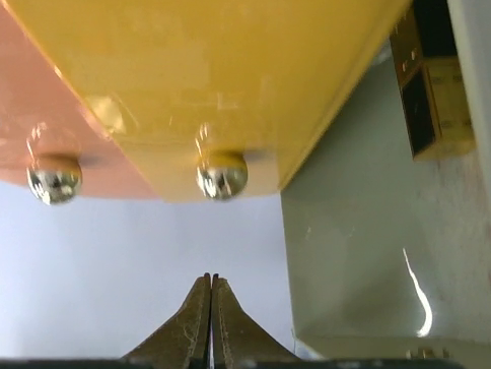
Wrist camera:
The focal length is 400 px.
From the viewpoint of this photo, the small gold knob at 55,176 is 0.163 metres away.
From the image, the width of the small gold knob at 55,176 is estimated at 0.021 metres.
